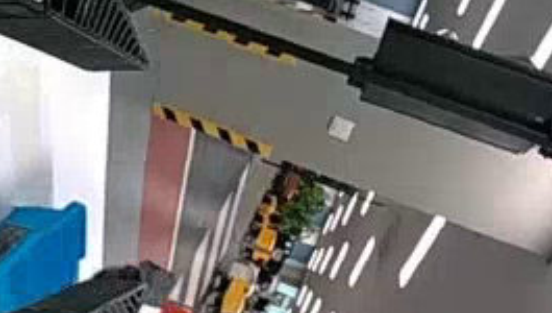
Prompt: Distance, pixel (519, 286) to pixel (361, 155)?
1. 1.47 metres
2. 2.91 metres
3. 0.74 metres
4. 5.77 metres
Response: 1.

Prompt: Tell me the distance from the camera to pixel (361, 155).
1. 1.54 metres
2. 2.69 metres
Response: 2.

Prompt: Distance of pixel (63, 224) from the lens?
1. 2.02 metres
2. 1.12 metres
3. 0.63 metres
4. 0.35 metres
Response: 3.

Prompt: Which is at less depth: pixel (42, 155) or pixel (355, 301)?
1. pixel (355, 301)
2. pixel (42, 155)
Response: 2.

Prompt: Please report how much more distance separates the camera from pixel (519, 286) than from pixel (382, 99).
1. 2.30 metres
2. 1.13 metres
Response: 2.

Prompt: Estimate the distance from the camera to pixel (280, 32).
1. 3.94 metres
2. 2.64 metres
3. 5.89 metres
Response: 2.

Prompt: I want to know how far pixel (280, 32) is from pixel (355, 301).
1. 5.88 metres
2. 2.68 metres
Response: 1.

